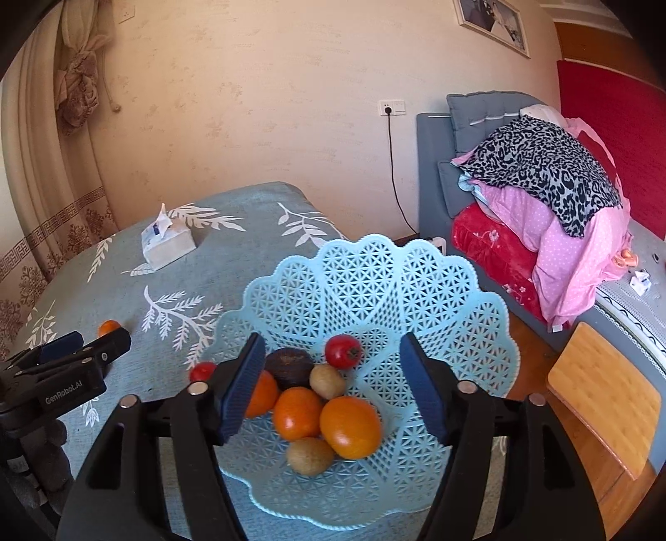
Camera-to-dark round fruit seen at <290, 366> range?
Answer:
18.3 centimeters
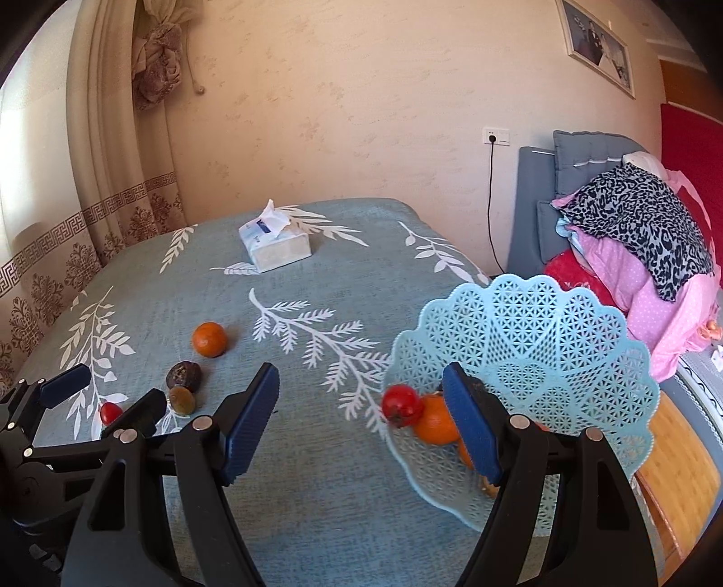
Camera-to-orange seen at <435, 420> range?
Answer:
15.6 centimeters
